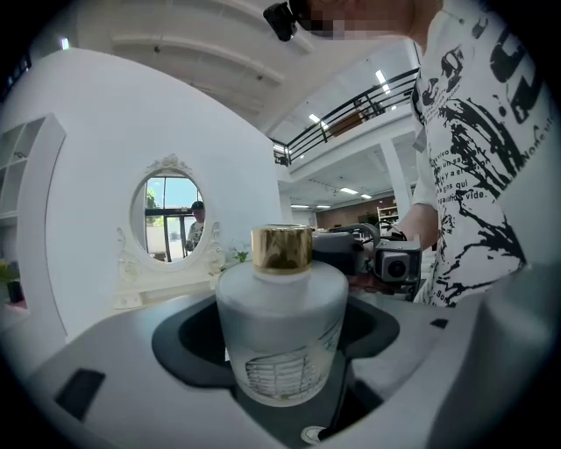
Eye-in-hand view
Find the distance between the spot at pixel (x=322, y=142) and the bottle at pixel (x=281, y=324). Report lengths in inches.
Roughly 149.6 in in a straight line.
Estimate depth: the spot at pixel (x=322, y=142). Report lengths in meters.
It's about 3.014 m away.
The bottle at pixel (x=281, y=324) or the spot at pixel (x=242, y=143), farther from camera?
My answer is the spot at pixel (x=242, y=143).
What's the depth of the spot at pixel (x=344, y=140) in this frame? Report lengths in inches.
Roughly 93.5 in.
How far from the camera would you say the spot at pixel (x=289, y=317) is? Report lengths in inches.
It's about 2.5 in away.
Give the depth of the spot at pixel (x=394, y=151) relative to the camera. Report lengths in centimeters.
Roughly 166.5 cm from the viewpoint.
